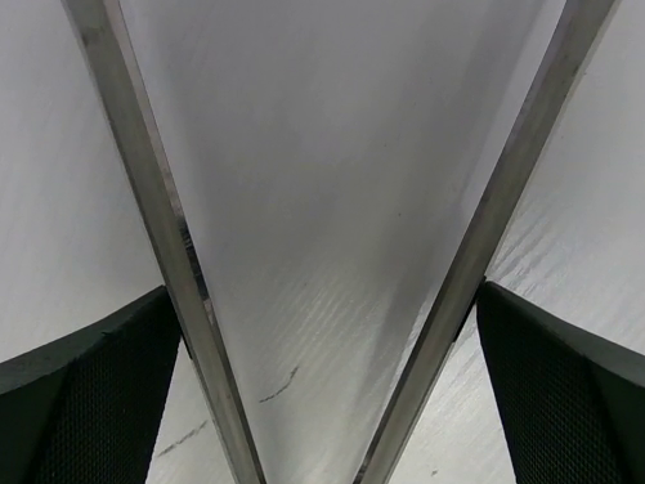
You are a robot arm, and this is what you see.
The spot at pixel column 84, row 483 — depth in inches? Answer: 3.7 in
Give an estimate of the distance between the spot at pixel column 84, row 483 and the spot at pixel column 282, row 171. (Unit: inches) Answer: 3.3 in
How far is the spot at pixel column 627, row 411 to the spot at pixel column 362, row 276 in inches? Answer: 3.3 in
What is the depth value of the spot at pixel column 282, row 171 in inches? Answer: 5.4 in
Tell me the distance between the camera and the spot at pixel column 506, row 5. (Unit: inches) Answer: 4.8 in
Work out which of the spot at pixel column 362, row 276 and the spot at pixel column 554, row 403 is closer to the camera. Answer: The spot at pixel column 554, row 403
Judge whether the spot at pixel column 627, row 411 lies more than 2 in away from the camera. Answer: Yep
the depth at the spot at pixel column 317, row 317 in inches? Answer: 6.0 in
